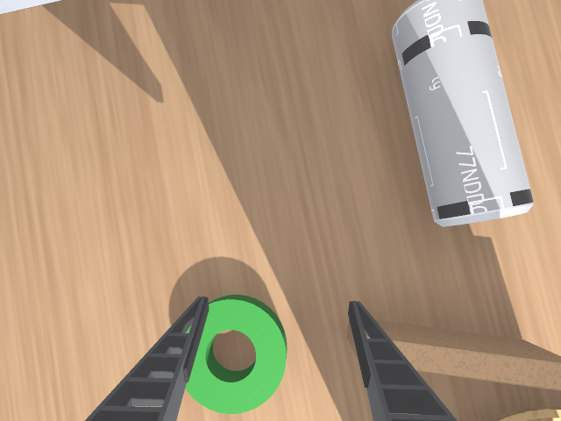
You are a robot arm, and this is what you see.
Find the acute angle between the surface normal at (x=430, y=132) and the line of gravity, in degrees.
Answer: 63 degrees.
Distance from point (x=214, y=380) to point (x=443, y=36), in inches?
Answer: 9.6 inches.
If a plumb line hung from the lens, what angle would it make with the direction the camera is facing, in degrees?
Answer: 5 degrees.
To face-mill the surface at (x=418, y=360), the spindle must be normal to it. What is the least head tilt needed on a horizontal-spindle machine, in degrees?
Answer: 90 degrees.
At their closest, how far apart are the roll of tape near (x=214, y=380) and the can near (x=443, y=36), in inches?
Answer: 4.6 inches.
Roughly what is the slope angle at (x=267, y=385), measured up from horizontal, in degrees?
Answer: 0 degrees.
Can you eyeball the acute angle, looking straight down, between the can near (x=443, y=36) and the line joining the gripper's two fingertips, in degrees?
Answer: 78 degrees.
